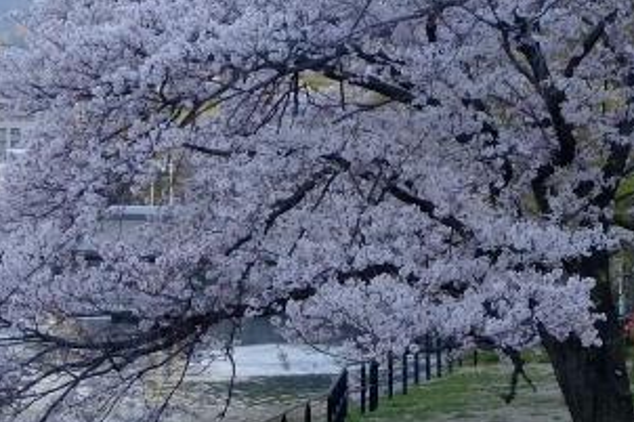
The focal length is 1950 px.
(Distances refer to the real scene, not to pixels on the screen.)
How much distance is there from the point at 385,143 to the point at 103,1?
2.89 metres

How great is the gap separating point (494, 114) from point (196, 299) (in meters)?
3.62

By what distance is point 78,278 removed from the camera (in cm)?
1693

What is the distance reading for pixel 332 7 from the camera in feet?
55.0

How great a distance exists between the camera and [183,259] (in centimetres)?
1681

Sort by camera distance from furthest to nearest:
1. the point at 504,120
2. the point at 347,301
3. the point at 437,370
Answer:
the point at 437,370 > the point at 504,120 > the point at 347,301

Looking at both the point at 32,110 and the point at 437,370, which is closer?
the point at 32,110

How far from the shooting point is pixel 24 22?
18.9 m

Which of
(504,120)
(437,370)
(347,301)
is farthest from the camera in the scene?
(437,370)

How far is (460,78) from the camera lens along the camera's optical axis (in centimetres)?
1730

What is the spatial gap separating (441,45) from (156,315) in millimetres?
3500

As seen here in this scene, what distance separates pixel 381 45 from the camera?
57.9ft

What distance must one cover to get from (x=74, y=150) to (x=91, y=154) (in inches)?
18.0

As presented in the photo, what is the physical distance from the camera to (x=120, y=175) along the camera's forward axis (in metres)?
16.6

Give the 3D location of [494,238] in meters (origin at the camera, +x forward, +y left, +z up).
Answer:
(16.77, -1.51, -0.23)

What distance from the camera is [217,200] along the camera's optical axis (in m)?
18.1

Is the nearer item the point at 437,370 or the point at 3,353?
the point at 3,353

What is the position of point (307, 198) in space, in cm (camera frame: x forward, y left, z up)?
(1839, 9, 12)

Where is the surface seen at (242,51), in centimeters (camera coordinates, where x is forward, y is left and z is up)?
(1559, 60, 128)

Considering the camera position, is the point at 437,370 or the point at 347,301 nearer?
the point at 347,301

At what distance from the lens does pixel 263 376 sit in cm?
4593

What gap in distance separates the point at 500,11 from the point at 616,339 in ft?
13.2

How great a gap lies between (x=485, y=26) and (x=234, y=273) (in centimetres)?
319
